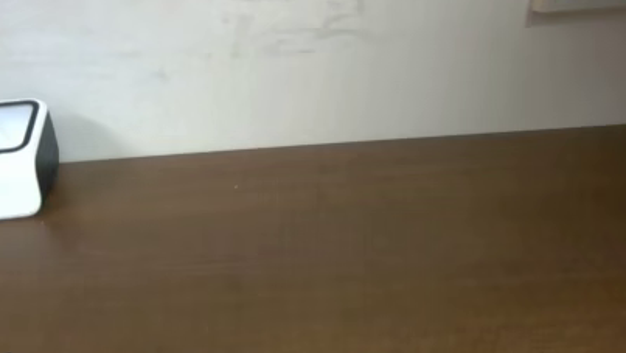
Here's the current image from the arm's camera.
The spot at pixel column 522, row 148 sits 62.0 centimetres from the camera.
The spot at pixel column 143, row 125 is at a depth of 59.8 centimetres.
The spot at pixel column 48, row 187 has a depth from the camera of 52.3 centimetres.
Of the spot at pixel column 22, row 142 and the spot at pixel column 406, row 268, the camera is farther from the spot at pixel column 22, row 142.
